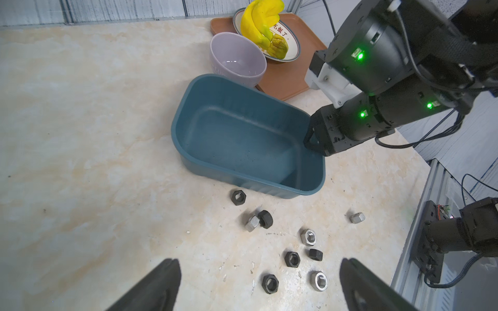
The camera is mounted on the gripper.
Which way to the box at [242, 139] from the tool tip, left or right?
left
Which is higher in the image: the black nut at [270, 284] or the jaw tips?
the jaw tips
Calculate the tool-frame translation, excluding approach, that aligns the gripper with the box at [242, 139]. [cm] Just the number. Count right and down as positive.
-2.2, 2.3
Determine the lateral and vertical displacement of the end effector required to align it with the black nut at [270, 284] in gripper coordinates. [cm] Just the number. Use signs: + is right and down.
2.3, 16.8
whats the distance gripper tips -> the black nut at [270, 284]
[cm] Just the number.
19.1
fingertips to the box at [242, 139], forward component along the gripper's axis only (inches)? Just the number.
9.9
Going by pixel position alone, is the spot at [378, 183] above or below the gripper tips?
above
